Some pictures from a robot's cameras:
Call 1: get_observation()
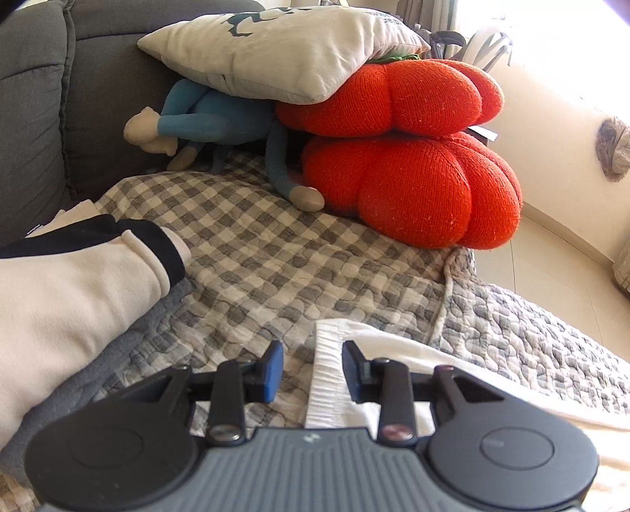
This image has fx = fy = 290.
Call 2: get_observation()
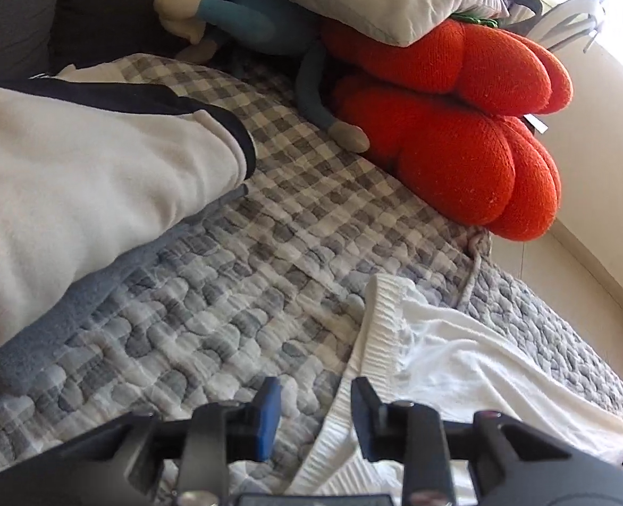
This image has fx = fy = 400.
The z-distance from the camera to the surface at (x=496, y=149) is 41.1cm.
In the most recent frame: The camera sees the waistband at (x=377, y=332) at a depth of 26.4cm.
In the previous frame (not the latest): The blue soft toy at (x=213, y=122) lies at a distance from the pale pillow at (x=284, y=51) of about 14.7cm.
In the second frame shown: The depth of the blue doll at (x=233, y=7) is 38.9cm.
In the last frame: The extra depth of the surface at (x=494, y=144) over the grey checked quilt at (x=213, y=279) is 15.1cm.
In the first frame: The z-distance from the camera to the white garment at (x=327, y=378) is 19.4cm.
